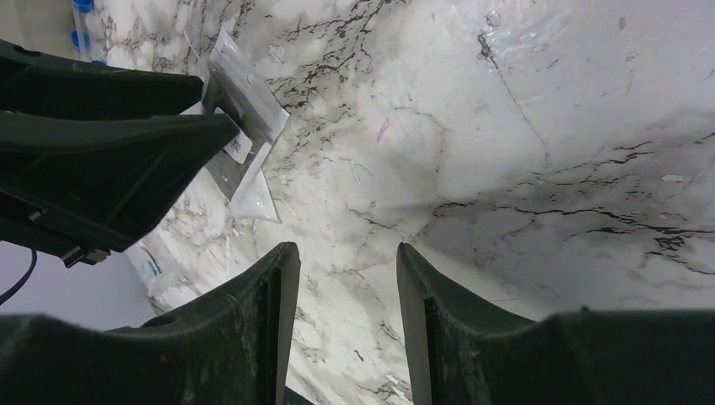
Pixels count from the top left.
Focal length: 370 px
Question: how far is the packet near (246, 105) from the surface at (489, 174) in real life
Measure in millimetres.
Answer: They're about 137 mm apart.

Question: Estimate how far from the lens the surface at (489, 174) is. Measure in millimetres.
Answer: That's 121 mm.

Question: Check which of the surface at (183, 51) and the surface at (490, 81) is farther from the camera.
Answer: the surface at (183, 51)

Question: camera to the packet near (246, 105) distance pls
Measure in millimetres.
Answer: 198 mm.

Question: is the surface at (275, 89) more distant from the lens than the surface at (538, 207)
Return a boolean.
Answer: true

